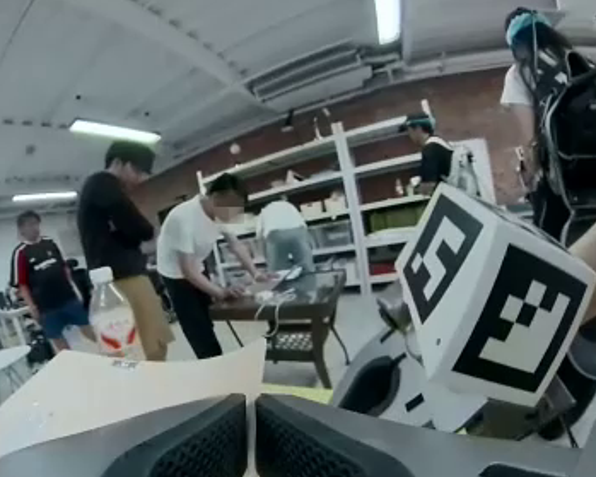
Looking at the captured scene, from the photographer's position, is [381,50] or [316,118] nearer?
[381,50]

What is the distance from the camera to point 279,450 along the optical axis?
0.260 ft

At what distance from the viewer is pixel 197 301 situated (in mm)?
1528

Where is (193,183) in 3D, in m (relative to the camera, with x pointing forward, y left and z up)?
(4.206, 1.769, 0.985)

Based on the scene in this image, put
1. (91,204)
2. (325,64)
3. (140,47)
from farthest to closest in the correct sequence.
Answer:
(325,64) → (140,47) → (91,204)

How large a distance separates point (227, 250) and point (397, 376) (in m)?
3.63

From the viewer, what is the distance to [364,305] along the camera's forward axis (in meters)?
2.65

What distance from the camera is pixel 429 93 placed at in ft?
9.98

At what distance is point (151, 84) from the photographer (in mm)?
2382

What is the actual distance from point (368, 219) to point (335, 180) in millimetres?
626

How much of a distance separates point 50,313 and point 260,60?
3431 mm

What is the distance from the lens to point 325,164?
352.4 centimetres

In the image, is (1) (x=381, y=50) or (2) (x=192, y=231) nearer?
(2) (x=192, y=231)

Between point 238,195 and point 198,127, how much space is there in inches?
119.94

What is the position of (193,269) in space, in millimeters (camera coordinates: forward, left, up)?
(1400, 600, -174)

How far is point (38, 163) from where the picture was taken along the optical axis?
268.6 cm

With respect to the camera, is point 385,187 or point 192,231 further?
point 385,187

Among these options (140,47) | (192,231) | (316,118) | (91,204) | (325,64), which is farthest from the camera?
(316,118)

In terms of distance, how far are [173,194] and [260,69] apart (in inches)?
104.76

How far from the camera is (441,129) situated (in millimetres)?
3054

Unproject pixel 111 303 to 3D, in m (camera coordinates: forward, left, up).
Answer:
(0.293, 0.258, -0.088)

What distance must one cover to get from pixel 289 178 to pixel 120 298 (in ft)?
10.15

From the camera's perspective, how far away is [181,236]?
1395mm
